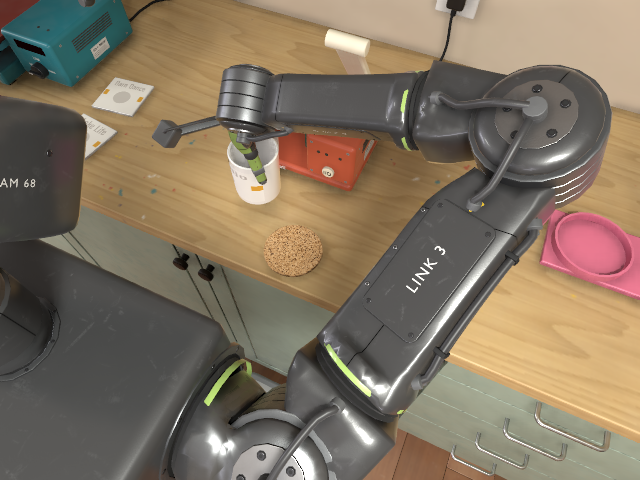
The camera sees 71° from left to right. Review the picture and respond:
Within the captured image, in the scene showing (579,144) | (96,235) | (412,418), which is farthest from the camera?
(412,418)

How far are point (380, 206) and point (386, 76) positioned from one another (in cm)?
44.1

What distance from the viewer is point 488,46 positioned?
0.968m

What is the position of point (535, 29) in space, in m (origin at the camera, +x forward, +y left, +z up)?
(0.900, -0.433, 0.423)

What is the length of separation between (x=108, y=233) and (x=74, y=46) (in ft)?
1.307

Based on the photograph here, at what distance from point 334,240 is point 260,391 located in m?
0.398

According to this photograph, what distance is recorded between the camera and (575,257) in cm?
74.6

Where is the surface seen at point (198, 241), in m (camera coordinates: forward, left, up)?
(0.772, 0.209, -0.003)

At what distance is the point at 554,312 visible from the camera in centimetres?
70.8

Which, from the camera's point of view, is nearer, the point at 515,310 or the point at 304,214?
the point at 515,310

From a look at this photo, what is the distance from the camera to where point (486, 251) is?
0.313 metres

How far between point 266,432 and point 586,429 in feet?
2.228

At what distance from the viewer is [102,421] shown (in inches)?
12.21

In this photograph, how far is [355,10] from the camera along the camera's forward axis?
103.4 cm

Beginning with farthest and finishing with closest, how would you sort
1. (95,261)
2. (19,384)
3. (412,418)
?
(95,261) → (412,418) → (19,384)

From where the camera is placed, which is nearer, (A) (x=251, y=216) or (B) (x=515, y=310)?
(B) (x=515, y=310)

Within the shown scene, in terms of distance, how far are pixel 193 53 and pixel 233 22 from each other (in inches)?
5.69

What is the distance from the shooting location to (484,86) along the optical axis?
34.6 cm

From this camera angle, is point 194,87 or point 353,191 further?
point 194,87

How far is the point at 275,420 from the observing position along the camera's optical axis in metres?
0.329

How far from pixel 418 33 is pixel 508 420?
33.16 inches

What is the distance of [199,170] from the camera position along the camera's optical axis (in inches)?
33.66

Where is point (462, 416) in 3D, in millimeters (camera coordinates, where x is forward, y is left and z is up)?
(990, -315, -390)
